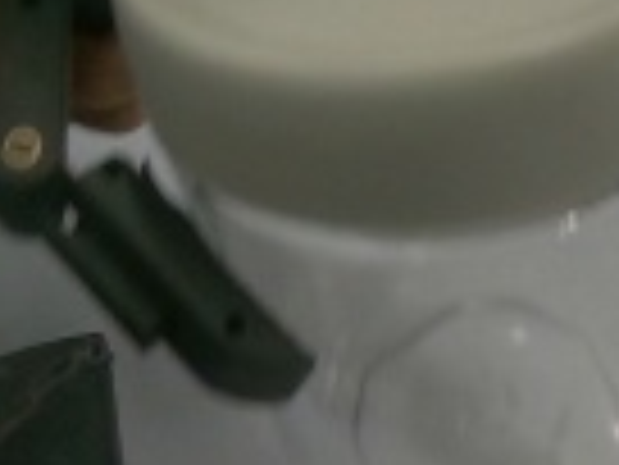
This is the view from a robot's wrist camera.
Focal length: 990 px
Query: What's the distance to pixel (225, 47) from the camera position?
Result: It's 12.1 centimetres away.
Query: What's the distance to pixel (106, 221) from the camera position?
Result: It's 14.0 centimetres away.
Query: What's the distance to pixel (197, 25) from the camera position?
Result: It's 12.4 centimetres away.
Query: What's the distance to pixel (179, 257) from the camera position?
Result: It's 13.9 centimetres away.
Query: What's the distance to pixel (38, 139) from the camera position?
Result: It's 14.3 centimetres away.
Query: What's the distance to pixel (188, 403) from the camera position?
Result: It's 30.1 centimetres away.
